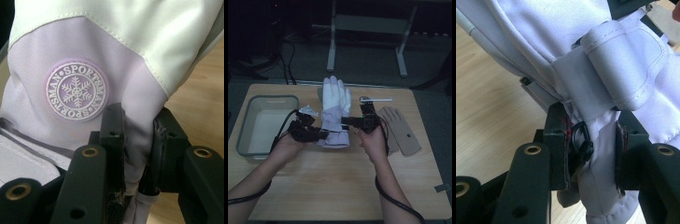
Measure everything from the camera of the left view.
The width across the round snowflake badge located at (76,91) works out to 1.0 in.
